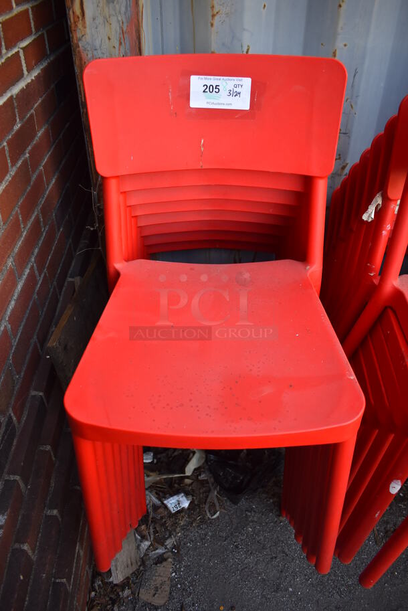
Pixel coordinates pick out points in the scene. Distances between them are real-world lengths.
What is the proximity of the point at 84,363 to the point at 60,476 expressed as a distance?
47 cm

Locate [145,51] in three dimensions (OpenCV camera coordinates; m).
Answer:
(-0.18, -0.77, 1.47)

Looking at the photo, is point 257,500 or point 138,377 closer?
point 138,377

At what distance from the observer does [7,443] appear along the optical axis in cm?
111

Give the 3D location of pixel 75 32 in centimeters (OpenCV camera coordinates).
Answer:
(-36, -77, 137)

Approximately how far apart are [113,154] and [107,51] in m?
0.38

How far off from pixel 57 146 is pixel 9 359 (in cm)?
79

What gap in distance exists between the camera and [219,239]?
4.95ft

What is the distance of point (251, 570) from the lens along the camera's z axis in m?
1.45

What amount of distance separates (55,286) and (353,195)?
96cm

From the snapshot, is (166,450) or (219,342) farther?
(166,450)

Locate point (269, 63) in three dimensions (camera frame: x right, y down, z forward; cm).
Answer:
(16, -59, 119)

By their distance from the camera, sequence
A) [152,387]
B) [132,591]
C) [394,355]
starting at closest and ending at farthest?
[152,387]
[394,355]
[132,591]

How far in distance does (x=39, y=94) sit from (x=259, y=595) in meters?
1.59

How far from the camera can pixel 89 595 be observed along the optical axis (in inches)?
54.8

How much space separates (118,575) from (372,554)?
2.55ft

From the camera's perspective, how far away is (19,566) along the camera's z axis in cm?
104

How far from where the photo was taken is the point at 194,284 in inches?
49.8

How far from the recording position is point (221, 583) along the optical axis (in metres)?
1.42

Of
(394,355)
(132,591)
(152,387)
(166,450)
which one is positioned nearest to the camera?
(152,387)

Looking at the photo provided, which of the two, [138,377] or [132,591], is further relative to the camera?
[132,591]

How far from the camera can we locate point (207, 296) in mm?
1225

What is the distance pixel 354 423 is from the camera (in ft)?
2.96
